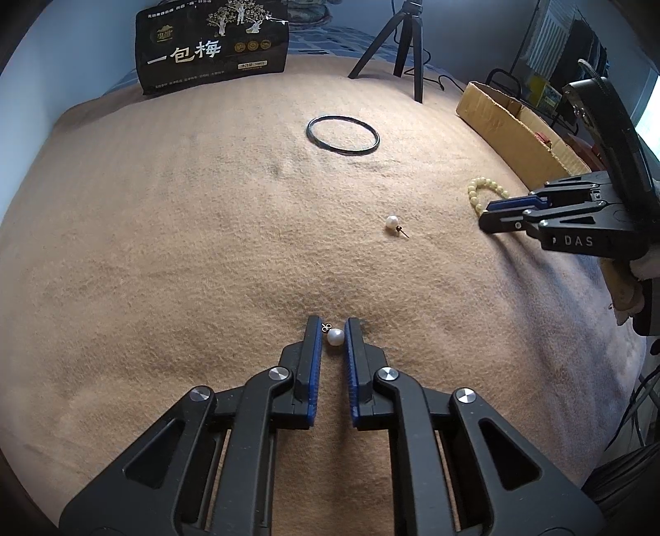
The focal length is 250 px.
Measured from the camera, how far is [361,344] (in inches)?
3.86

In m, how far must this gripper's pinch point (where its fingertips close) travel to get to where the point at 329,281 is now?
0.024

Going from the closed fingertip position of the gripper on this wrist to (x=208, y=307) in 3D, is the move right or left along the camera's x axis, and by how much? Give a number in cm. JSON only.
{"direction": "left", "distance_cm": 6.2}

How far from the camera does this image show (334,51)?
48.7cm

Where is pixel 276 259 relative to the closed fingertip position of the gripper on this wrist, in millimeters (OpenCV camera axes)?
(-30, -35, 7)

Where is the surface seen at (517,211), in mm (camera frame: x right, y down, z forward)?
(144, -37, 154)

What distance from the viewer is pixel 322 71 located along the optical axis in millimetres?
336

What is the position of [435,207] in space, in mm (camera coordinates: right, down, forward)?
(80, -41, 180)

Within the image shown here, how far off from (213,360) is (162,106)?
12.79 inches

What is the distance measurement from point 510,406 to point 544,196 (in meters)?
0.171

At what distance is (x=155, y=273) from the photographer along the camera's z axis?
121 mm

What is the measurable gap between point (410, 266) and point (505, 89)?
2050 mm

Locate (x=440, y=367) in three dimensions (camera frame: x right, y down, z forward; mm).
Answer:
(58, 57, 116)

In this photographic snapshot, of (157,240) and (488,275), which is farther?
(488,275)

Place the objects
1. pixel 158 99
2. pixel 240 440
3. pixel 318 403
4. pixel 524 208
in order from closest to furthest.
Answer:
pixel 240 440 < pixel 318 403 < pixel 524 208 < pixel 158 99

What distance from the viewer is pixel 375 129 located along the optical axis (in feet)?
0.760

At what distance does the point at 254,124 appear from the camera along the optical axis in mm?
213

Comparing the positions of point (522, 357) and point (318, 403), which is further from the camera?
point (522, 357)

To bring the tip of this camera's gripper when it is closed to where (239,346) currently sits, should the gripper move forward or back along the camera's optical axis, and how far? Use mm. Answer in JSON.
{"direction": "back", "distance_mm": 20}

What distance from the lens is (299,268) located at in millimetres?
137

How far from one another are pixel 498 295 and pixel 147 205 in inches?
10.05

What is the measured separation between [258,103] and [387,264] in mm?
234

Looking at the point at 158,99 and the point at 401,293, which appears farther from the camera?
the point at 158,99

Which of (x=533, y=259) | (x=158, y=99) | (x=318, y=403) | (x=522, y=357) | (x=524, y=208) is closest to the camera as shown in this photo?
(x=318, y=403)

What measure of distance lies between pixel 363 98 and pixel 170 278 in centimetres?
30.3

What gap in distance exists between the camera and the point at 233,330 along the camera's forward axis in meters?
0.114

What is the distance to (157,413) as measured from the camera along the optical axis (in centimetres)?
8.4
